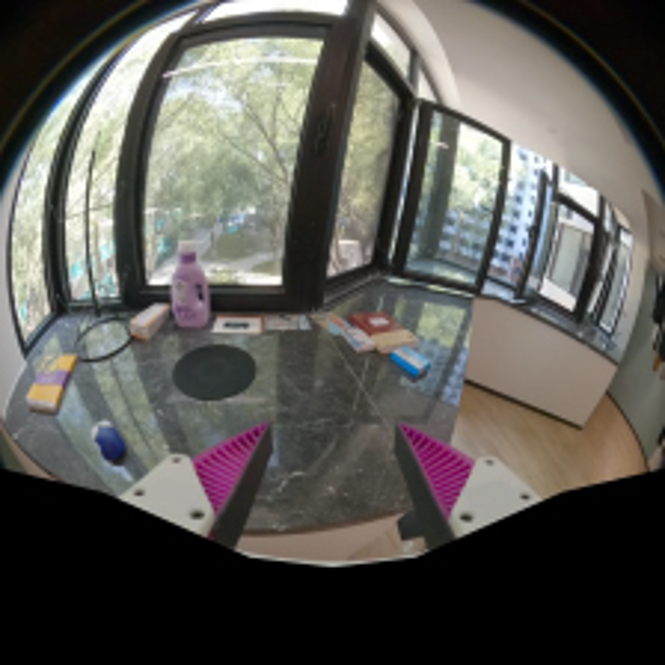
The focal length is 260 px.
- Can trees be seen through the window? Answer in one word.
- Yes
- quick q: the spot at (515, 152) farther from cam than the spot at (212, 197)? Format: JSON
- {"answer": true}
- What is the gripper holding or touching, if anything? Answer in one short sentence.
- The gripper is not holding anything.
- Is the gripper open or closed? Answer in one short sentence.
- The gripper is open.
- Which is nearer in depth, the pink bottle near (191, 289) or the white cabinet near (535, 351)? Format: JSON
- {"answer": "pink bottle"}
